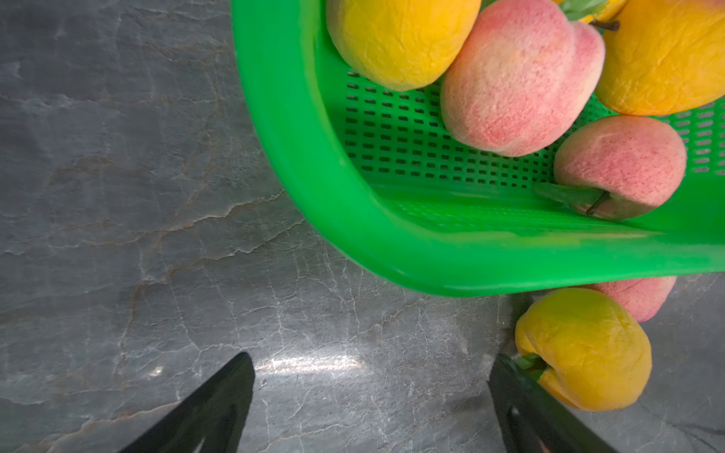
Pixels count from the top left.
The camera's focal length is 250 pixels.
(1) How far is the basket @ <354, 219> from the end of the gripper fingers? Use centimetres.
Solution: About 6.2 cm
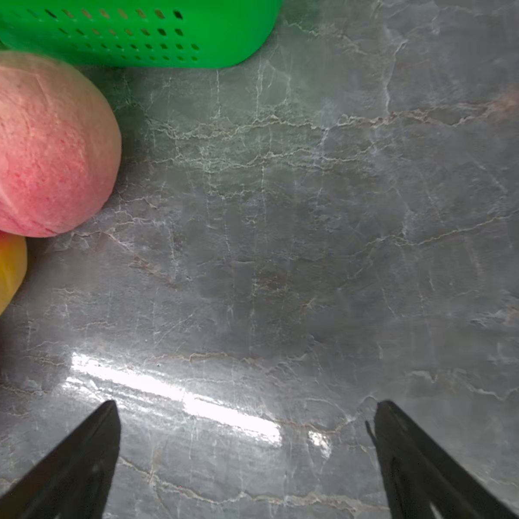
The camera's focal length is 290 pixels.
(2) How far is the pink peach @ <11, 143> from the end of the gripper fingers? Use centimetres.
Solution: About 12.3 cm
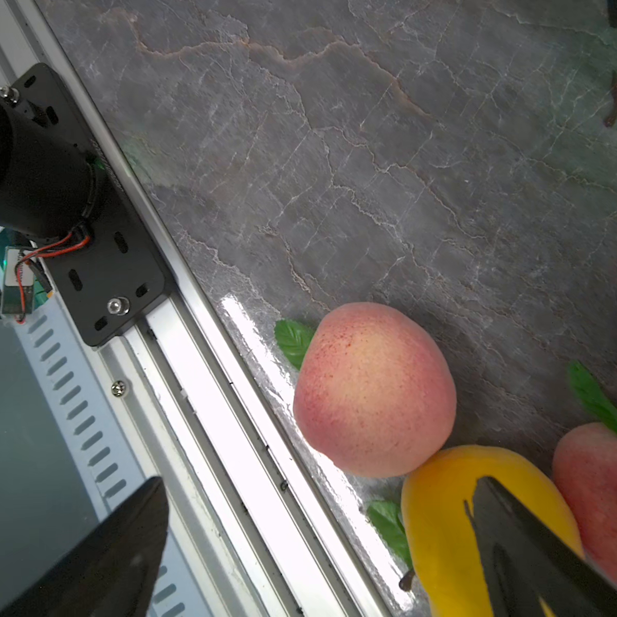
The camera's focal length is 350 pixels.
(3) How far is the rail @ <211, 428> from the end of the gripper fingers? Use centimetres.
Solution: About 14.5 cm
